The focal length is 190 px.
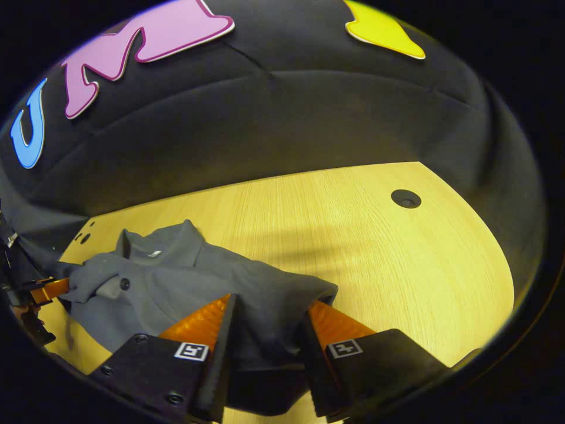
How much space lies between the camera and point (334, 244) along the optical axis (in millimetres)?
235

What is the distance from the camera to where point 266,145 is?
31.0 cm

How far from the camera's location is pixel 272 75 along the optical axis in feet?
0.646

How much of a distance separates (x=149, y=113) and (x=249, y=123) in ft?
0.560

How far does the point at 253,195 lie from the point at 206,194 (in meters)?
0.113

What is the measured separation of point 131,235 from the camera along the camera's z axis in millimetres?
277

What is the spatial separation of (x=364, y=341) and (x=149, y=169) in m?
0.433

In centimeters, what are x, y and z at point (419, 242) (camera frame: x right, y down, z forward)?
(19.0, 4.4, 20.5)

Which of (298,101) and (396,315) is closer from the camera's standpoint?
(396,315)

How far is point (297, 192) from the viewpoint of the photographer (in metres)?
0.336

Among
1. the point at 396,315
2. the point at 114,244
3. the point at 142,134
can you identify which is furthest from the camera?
the point at 114,244

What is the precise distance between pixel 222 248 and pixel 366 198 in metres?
0.245

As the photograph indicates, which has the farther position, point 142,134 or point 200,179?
point 200,179

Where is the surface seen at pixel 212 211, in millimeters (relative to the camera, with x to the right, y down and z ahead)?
(-131, -2, 336)

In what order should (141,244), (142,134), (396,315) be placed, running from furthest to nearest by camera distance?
1. (141,244)
2. (142,134)
3. (396,315)

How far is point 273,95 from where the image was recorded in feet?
0.744

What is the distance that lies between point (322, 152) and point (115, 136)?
397 millimetres

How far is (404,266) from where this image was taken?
18.5 cm

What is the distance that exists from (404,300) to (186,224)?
1.071ft

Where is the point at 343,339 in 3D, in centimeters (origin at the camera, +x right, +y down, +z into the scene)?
(3.5, 7.4, 7.3)

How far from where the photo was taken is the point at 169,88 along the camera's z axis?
0.586 ft

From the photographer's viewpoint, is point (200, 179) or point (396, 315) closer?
point (396, 315)

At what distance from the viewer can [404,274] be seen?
0.177 metres
